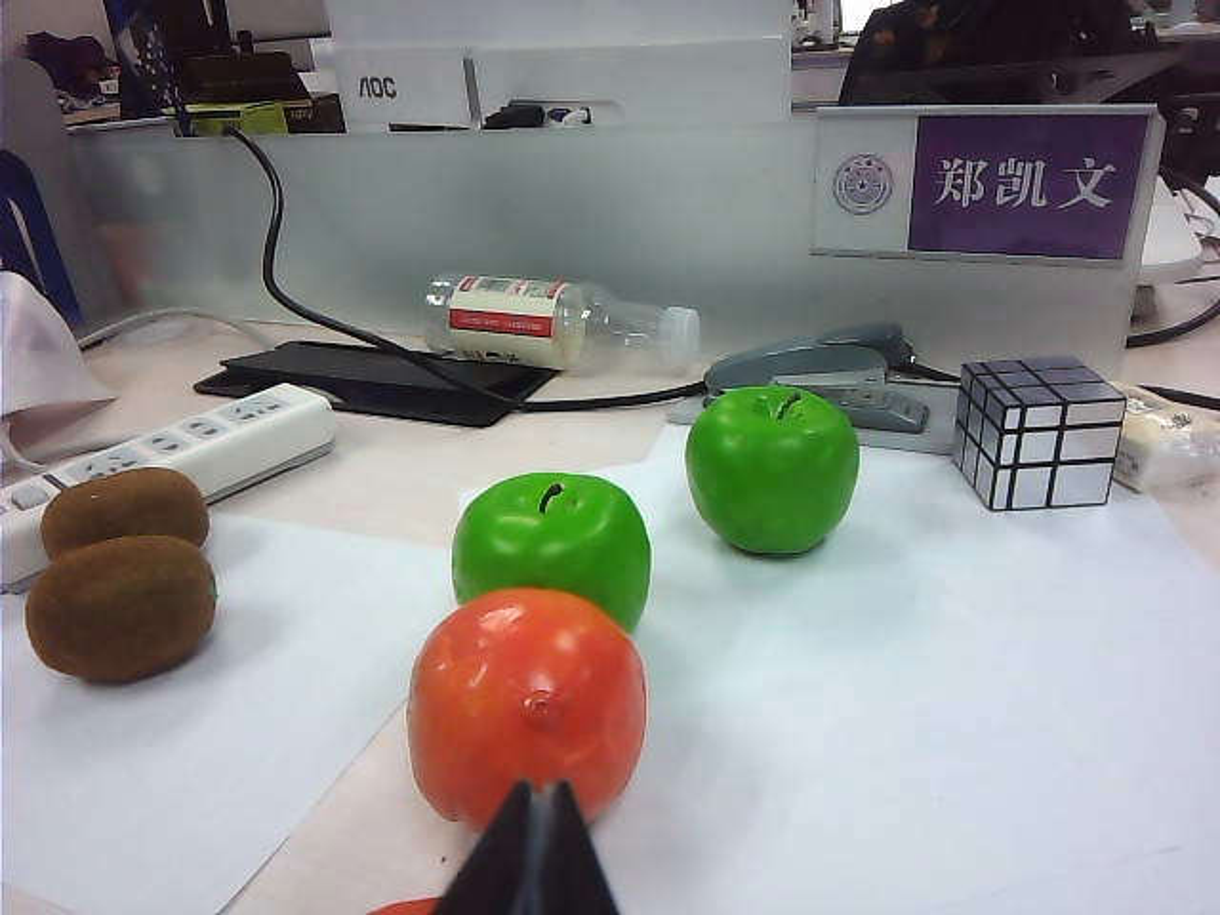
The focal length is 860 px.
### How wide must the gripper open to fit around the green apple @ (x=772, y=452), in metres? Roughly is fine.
0.08

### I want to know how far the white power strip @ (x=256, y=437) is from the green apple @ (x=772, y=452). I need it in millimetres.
311

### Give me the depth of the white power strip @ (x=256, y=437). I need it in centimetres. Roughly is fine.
51

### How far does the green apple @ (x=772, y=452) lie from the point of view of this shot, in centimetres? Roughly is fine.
38

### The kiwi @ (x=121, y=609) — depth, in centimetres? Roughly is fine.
35

